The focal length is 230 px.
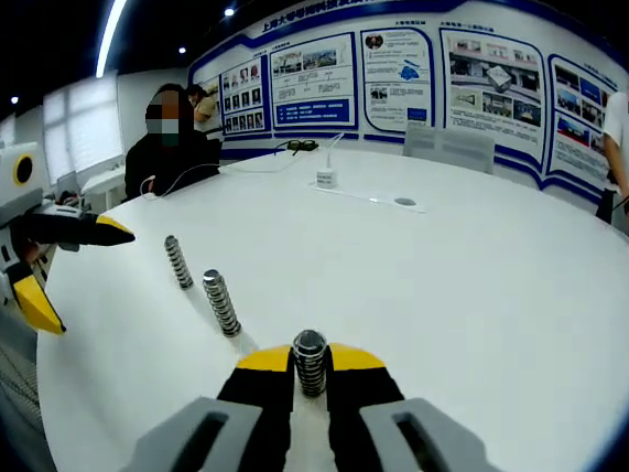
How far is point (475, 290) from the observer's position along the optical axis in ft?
0.628

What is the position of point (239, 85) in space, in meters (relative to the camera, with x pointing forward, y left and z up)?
(2.744, 1.088, 2.202)

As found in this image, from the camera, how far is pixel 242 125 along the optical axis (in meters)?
3.082

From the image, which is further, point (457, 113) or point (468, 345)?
point (457, 113)

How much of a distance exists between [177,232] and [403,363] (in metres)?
0.359

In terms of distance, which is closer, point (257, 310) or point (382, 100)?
point (257, 310)

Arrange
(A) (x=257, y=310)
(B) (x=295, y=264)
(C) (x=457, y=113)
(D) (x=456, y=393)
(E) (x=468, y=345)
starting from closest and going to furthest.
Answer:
(D) (x=456, y=393) → (E) (x=468, y=345) → (A) (x=257, y=310) → (B) (x=295, y=264) → (C) (x=457, y=113)

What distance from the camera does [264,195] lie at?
0.467m

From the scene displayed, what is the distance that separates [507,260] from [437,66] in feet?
6.635

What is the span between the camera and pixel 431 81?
1477mm

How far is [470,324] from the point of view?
0.510ft

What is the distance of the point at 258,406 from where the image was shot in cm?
5.5

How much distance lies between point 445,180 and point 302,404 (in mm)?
646

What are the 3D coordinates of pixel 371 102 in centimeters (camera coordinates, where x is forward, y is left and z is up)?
(190.7, -55.1, 128.1)

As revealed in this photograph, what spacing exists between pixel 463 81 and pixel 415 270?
6.698 ft

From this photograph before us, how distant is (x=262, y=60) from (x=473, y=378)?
3.366m

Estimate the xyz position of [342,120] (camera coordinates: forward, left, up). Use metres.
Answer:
(2.198, -0.290, 1.201)

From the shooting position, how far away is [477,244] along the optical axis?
0.882 ft

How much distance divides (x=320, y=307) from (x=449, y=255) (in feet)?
0.576

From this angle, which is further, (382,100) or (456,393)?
(382,100)

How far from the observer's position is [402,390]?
117 mm

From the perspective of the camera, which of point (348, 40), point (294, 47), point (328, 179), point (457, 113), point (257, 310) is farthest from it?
point (294, 47)

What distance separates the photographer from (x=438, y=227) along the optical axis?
0.315 metres
